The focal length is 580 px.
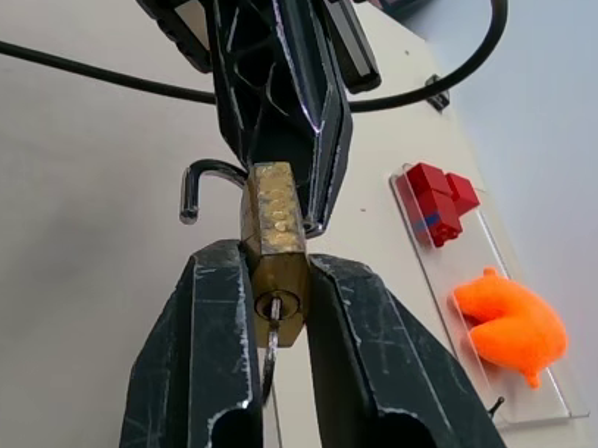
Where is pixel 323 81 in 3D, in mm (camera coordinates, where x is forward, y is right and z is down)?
(136, 5, -33)

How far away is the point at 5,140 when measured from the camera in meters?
0.282

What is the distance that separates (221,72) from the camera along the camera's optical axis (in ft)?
0.467

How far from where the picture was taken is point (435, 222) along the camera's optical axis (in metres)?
0.537

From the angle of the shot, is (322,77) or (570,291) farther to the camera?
(570,291)

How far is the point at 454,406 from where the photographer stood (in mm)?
67

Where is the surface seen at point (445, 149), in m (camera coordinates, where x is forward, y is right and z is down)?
(0.715, 0.172, -0.089)

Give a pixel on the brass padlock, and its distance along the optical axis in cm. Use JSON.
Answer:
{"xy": [274, 240], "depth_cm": 9.7}

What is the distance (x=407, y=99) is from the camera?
0.256 meters

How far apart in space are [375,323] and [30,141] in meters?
0.271

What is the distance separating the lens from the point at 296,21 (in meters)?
0.140

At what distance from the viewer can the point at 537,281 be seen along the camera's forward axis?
23.00 inches

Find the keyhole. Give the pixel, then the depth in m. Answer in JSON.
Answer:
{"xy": [269, 315], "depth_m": 0.095}

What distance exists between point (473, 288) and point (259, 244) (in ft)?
1.483

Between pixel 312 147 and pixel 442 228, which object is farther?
pixel 442 228

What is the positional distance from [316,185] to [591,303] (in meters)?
0.492

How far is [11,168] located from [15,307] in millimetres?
75

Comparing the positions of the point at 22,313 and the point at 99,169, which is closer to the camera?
the point at 22,313

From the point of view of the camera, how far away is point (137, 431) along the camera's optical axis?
6.3cm

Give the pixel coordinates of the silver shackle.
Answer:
(196, 184)
